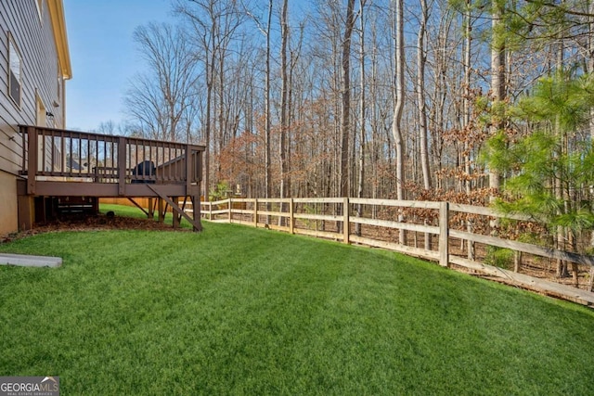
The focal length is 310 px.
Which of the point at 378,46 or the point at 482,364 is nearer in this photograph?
the point at 482,364

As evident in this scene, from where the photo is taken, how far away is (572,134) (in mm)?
3254

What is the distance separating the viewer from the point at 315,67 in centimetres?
1677

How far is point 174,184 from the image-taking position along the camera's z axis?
20.2 ft

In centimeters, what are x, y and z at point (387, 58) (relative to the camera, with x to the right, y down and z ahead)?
(373, -573, 1286)

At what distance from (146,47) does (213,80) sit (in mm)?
8383

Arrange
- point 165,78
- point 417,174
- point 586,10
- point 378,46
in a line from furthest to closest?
point 165,78, point 417,174, point 378,46, point 586,10

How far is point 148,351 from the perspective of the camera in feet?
6.43

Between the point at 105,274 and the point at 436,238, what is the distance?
1113 centimetres

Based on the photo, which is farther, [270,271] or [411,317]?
[270,271]

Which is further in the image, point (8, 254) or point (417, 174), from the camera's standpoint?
point (417, 174)

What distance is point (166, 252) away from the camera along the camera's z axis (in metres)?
4.21

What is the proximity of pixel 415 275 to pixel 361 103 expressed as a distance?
7.88 metres

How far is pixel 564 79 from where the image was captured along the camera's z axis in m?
2.77

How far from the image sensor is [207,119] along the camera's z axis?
1481cm

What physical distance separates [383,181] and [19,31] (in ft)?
47.6

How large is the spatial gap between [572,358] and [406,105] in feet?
51.3

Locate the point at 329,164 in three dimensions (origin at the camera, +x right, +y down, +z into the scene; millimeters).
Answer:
(1524, -1546, 14453)

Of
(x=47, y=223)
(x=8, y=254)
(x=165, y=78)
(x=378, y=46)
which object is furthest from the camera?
(x=165, y=78)

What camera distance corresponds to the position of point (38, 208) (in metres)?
5.94

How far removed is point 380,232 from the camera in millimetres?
12188

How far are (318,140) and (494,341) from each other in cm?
1312

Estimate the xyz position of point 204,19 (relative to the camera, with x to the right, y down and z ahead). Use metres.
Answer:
(-4.33, -8.35, 14.64)
